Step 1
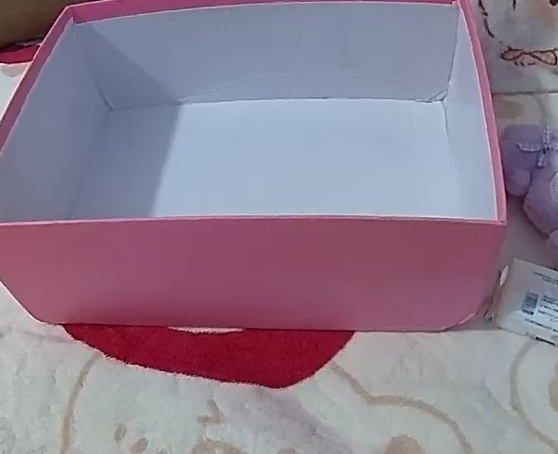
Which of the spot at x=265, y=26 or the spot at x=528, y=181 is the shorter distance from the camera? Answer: spot at x=528, y=181
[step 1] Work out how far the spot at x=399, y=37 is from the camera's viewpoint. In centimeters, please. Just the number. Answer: 44.3
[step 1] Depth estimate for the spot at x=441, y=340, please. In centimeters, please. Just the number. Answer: 35.5
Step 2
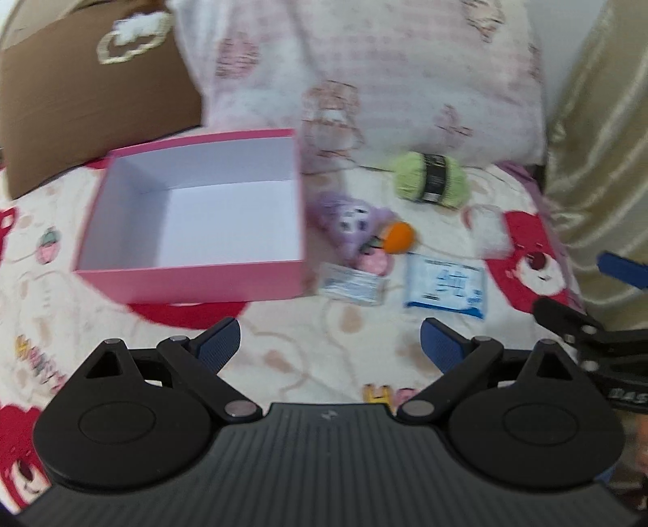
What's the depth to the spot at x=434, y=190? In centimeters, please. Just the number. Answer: 42.8
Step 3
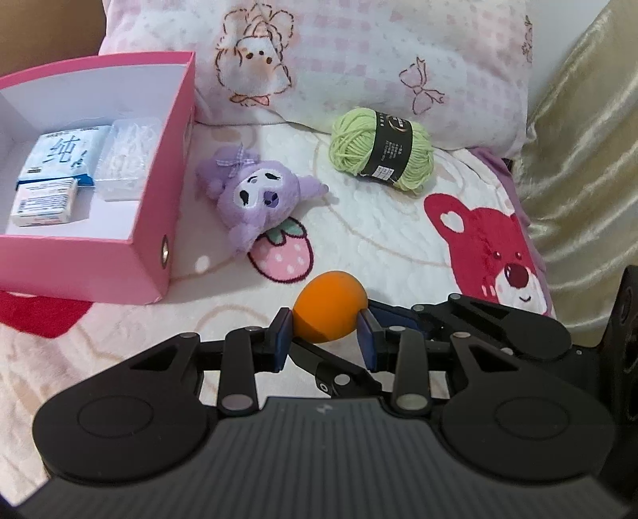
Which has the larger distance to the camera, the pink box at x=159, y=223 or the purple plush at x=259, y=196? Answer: purple plush
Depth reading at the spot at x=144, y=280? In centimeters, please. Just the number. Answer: 16.1
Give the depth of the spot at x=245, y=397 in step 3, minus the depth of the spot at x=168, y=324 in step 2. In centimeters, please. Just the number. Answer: -28.6
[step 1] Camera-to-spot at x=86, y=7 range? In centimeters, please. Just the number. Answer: 44.5
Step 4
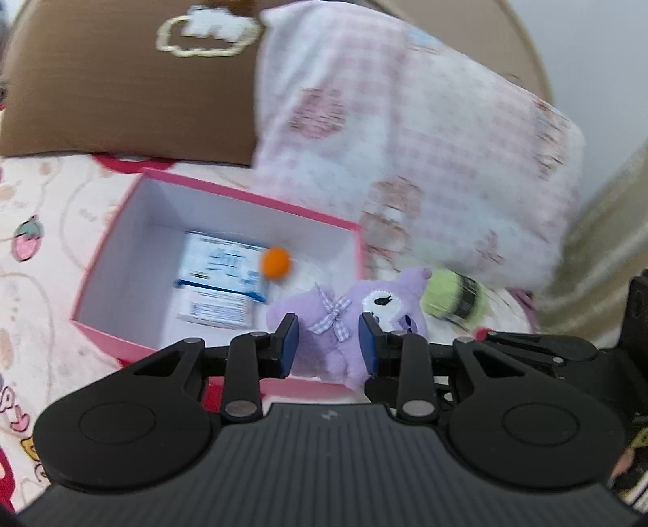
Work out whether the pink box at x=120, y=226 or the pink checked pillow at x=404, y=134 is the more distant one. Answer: pink checked pillow
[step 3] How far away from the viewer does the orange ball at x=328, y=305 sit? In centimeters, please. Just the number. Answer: 15.5
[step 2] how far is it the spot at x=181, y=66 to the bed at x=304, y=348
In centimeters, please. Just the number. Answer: 50.5
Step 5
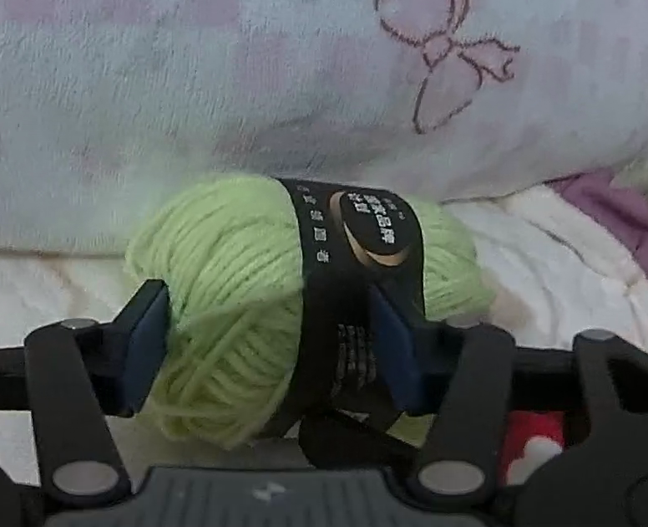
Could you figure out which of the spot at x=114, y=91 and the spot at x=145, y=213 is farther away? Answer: spot at x=145, y=213
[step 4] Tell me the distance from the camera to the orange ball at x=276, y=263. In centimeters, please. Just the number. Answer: 37.9
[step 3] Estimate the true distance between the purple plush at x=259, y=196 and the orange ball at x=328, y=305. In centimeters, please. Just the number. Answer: 12.9
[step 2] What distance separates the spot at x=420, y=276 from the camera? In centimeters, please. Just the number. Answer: 41.2
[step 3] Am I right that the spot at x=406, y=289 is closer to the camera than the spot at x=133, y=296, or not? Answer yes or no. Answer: no
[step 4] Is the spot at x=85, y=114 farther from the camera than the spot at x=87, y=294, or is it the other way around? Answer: spot at x=85, y=114
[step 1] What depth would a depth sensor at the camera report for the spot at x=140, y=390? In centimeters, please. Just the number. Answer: 34.8
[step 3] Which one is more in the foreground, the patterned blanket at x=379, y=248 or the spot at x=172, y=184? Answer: spot at x=172, y=184
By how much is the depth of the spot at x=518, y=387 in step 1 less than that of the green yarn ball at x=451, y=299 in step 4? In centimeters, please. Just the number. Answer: 10.7
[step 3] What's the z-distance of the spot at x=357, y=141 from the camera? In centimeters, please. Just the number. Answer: 28.8
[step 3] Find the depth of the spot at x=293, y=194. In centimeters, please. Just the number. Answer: 26.4
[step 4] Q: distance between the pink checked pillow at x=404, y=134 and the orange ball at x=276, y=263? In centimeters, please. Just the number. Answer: 25.4
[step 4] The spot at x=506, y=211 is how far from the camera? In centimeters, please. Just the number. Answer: 46.5
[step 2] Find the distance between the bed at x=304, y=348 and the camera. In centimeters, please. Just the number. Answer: 35.4
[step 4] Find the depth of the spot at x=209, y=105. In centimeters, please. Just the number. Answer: 38.9
